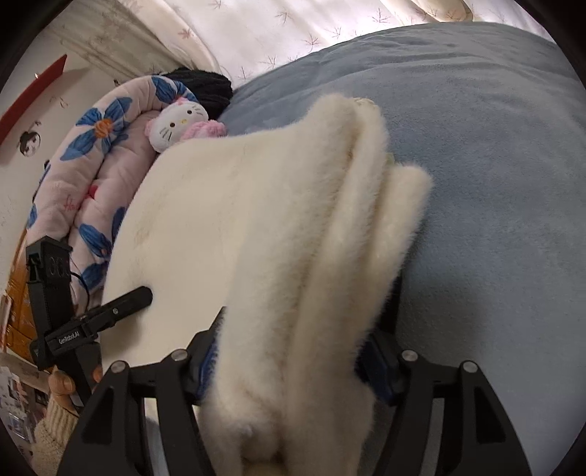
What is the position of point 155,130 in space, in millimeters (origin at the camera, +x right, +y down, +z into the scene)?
(-363, -321, 448)

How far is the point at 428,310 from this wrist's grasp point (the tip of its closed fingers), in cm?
9.1

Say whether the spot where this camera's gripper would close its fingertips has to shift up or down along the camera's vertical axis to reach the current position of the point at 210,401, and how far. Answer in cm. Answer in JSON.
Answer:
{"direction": "down", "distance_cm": 1.8}

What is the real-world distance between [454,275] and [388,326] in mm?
61

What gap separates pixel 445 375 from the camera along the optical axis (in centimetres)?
6.1

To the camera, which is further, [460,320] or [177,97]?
[177,97]

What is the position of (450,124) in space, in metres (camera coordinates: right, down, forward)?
(0.171, -0.139, 0.171)

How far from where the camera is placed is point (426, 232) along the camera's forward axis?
0.508 ft

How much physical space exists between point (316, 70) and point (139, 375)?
2.110ft

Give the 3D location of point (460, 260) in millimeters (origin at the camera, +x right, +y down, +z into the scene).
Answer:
(122, 6, 131)

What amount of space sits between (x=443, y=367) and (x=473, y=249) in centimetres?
10.8

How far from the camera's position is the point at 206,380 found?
2.72 inches

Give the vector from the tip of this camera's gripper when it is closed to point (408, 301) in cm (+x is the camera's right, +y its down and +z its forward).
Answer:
(7.9, -0.2, 1.1)

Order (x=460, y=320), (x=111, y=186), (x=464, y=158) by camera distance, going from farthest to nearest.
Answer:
(x=111, y=186) → (x=464, y=158) → (x=460, y=320)

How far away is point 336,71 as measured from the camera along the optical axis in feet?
1.214

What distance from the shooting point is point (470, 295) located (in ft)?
0.384

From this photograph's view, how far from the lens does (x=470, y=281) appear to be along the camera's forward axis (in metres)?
0.121

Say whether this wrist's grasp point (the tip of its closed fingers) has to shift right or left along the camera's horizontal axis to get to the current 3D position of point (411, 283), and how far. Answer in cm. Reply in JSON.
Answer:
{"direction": "right", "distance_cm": 8.3}

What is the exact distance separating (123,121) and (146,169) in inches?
6.41

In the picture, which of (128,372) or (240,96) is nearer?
(128,372)

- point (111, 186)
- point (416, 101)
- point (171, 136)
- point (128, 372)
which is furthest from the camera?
point (171, 136)

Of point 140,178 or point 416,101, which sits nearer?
point 416,101

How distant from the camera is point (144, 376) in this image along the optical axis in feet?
0.202

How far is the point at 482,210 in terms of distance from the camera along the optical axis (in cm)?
13.1

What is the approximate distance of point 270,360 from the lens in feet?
0.234

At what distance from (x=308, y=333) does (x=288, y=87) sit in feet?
1.919

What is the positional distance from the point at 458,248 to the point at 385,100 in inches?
9.00
